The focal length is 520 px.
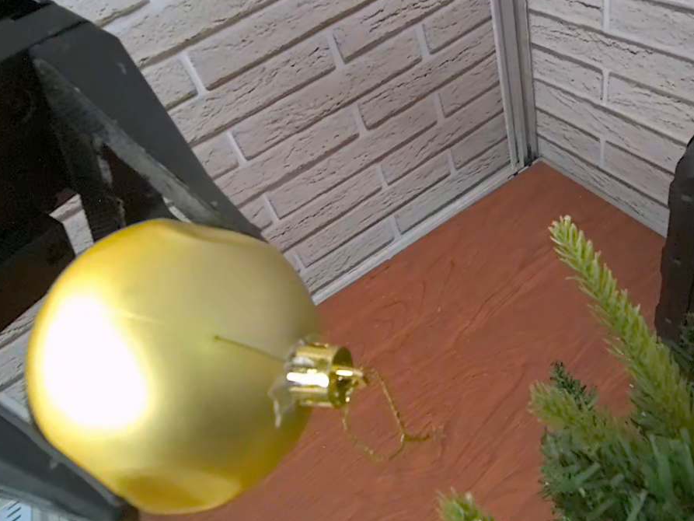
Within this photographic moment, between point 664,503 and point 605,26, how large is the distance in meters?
0.651

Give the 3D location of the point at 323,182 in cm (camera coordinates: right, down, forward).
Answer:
(-2.6, -10.1, 74.6)

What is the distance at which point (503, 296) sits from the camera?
617 millimetres

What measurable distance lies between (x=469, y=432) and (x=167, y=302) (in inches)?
19.13

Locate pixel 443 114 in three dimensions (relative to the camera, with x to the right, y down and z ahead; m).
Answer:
(0.150, -0.204, 0.780)

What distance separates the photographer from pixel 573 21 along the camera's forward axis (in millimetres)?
678

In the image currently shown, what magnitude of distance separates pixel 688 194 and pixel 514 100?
518 mm

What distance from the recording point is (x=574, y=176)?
83.3 cm

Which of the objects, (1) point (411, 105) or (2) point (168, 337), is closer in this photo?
(2) point (168, 337)

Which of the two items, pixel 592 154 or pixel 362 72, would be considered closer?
pixel 362 72

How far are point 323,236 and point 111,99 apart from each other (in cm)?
65.5

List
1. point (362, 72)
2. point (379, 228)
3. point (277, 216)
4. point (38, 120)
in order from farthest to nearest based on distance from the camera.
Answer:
1. point (379, 228)
2. point (277, 216)
3. point (362, 72)
4. point (38, 120)

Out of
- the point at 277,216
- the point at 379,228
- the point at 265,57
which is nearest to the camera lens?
the point at 265,57

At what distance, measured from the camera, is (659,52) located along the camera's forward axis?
0.569 metres

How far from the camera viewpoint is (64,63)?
137 mm

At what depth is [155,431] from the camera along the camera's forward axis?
92mm

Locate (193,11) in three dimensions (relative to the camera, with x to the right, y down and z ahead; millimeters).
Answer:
(-151, -240, 582)

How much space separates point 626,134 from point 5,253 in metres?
0.728

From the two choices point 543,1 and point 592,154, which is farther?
point 592,154

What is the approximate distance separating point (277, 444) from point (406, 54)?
678 mm

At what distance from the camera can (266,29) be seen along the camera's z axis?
62.0 centimetres

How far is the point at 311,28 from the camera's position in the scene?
0.639m

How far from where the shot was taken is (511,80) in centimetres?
79.5
